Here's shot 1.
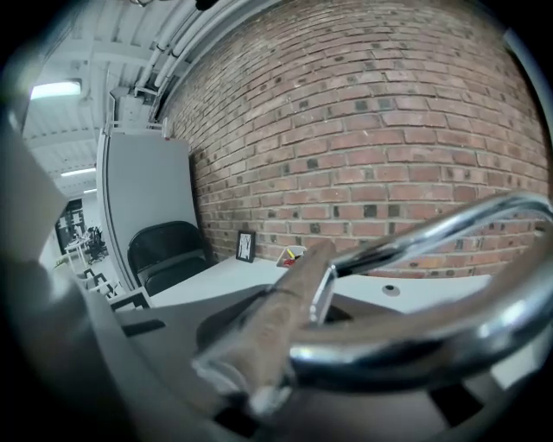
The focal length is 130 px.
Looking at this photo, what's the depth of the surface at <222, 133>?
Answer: I'd estimate 614 millimeters.
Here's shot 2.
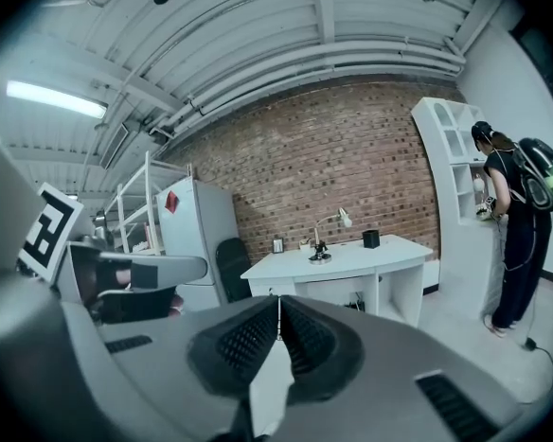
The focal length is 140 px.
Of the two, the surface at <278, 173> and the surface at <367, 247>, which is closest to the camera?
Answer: It's the surface at <367, 247>.
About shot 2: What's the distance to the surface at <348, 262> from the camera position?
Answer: Somewhere near 782 millimeters.
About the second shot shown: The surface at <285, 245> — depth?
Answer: The depth is 1426 millimeters.
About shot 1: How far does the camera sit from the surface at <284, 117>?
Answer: Somewhere near 437 millimeters.
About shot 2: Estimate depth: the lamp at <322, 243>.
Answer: It's roughly 883 millimeters from the lens.
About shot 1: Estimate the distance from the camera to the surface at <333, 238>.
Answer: 449 millimeters from the camera.
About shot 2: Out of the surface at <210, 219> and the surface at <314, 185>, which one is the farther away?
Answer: The surface at <314, 185> is deeper.
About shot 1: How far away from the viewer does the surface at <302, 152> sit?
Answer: About 437 millimeters from the camera.
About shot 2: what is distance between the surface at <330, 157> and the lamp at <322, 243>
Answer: Estimated: 875 millimeters.
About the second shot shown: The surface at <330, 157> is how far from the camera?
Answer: Somewhere near 1263 millimeters.
